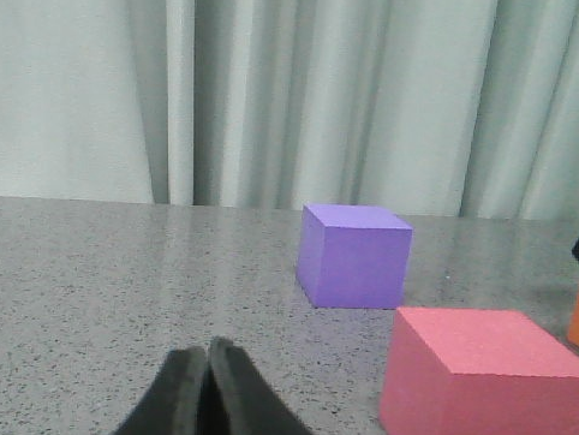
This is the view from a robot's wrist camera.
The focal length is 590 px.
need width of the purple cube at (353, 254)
0.081 m.
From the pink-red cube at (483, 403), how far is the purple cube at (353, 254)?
0.186 m.
